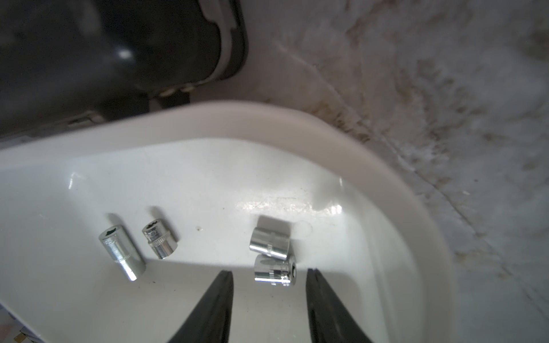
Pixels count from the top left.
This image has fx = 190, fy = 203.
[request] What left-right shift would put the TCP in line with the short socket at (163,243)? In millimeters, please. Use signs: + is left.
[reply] 83
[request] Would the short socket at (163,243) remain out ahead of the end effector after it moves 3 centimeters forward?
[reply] yes
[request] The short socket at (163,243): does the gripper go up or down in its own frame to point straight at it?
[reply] down
